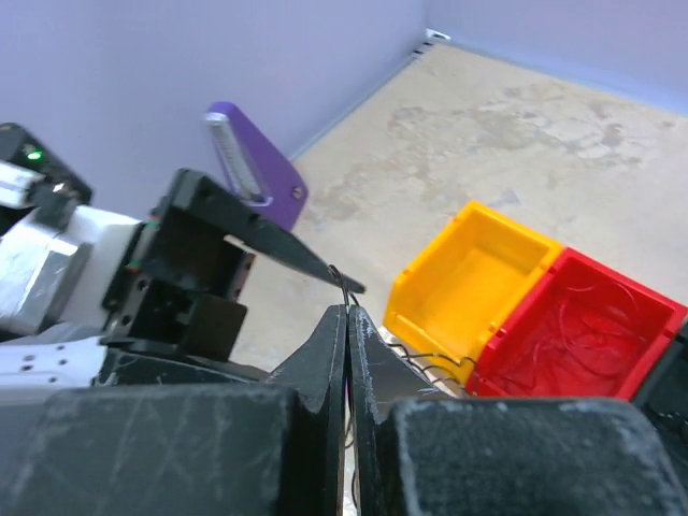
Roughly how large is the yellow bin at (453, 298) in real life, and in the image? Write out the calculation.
Physical span ≈ 18.1 cm
Edges: (414, 347), (513, 221)
Span in the image = √((513 − 414)² + (347 − 221)²) = 160 px
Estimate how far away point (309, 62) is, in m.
0.74
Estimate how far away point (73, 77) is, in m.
0.54
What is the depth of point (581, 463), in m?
0.03
